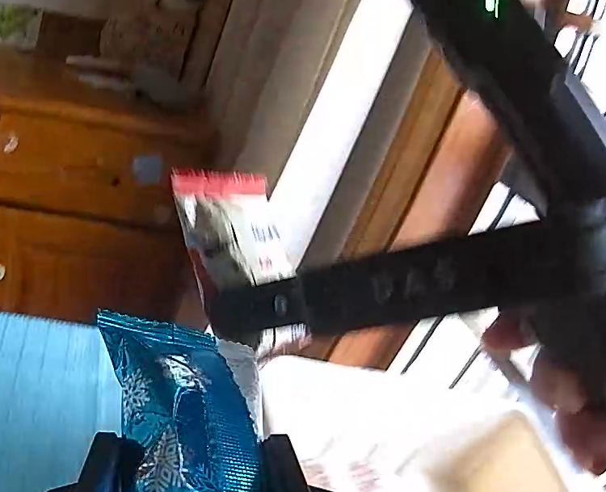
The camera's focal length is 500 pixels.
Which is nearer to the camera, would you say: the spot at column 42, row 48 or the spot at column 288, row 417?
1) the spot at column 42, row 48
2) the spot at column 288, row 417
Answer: 2)
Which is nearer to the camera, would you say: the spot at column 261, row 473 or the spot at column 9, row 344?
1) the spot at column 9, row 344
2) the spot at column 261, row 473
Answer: 2)
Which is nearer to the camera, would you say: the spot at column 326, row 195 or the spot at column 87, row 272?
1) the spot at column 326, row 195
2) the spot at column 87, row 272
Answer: 1)
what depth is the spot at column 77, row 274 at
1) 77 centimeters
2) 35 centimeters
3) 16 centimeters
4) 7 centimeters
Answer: 1)
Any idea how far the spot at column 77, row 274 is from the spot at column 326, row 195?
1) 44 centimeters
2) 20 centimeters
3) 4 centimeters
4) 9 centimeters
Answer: 1)
